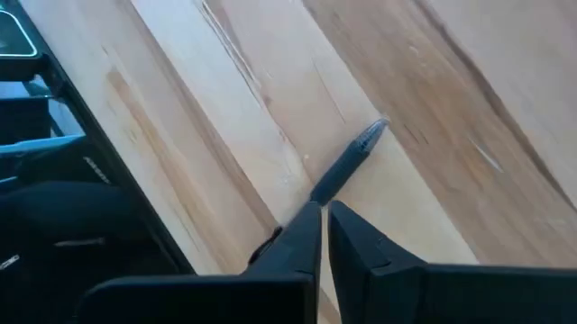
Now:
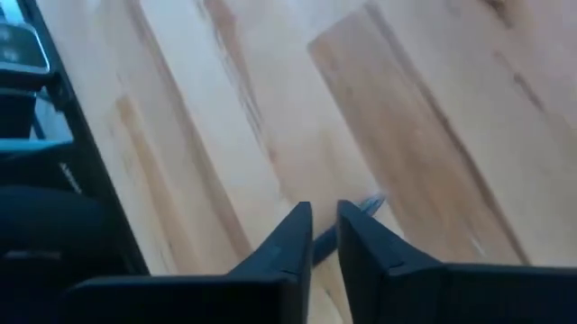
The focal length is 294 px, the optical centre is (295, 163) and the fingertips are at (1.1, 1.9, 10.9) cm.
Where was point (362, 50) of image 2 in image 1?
out of view
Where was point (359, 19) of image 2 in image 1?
out of view
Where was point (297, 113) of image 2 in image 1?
[286, 51]
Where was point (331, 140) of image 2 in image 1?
[323, 73]
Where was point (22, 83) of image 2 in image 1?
[15, 72]
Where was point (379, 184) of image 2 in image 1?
[378, 110]
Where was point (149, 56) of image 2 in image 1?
[127, 20]
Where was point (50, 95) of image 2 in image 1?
[48, 85]
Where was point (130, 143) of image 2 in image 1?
[130, 116]
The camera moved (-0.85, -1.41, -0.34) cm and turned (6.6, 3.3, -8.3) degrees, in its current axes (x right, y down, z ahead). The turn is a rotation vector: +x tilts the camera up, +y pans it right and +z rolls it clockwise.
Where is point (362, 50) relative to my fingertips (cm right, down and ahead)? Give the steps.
Same point in image 1: out of view, so can't triangulate
Estimated depth ≈ 14.7 cm
Right of the camera = (x - centre x) * depth / focal length = (362 - 295) * 14.7 / 294 = 3.4 cm
Down from the camera = (y - centre y) * depth / focal length = (50 - 163) * 14.7 / 294 = -5.6 cm
From the fingertips = (right, down, depth) - fingertips = (3.4, -5.6, 14.7) - (1.1, 1.9, 10.9) = (2.3, -7.5, 3.8) cm
Between the fingers? no
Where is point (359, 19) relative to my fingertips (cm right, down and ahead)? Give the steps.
Same point in image 1: out of view, so can't triangulate
Estimated depth ≈ 14.7 cm
Right of the camera = (x - centre x) * depth / focal length = (359 - 295) * 14.7 / 294 = 3.2 cm
Down from the camera = (y - centre y) * depth / focal length = (19 - 163) * 14.7 / 294 = -7.2 cm
From the fingertips = (right, down, depth) - fingertips = (3.2, -7.2, 14.7) - (1.1, 1.9, 10.9) = (2.1, -9.1, 3.8) cm
Between the fingers? no
